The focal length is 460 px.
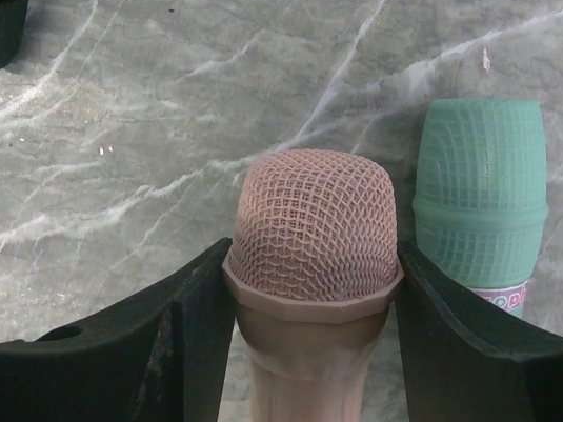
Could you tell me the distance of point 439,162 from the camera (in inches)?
5.69

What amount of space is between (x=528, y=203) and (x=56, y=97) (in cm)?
15.3

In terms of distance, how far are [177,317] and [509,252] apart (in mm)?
106

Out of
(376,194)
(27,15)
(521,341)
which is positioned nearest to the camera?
(521,341)

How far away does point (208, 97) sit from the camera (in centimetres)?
15.7

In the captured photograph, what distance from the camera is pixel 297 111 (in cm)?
16.2

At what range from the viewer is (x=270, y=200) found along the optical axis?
121 mm

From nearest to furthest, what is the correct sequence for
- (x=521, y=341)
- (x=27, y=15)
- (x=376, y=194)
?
1. (x=521, y=341)
2. (x=376, y=194)
3. (x=27, y=15)

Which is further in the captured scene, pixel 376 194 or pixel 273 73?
pixel 273 73

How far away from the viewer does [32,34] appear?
0.146 metres

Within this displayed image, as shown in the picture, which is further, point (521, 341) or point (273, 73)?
point (273, 73)

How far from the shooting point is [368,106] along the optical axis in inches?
6.52

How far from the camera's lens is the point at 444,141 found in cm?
14.3

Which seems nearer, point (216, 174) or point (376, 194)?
point (376, 194)

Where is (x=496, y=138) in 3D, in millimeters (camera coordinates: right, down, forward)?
(67, -23, 134)

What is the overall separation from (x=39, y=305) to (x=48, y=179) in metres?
0.042

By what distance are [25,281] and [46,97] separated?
0.060 metres

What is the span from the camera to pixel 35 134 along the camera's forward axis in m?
0.151

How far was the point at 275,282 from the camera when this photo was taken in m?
0.117

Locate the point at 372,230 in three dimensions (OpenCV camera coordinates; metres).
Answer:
(0.024, 0.005, 0.119)

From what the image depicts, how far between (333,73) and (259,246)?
7.6cm

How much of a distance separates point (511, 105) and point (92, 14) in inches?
5.30

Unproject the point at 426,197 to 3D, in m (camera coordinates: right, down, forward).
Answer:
(0.050, -0.005, 0.152)
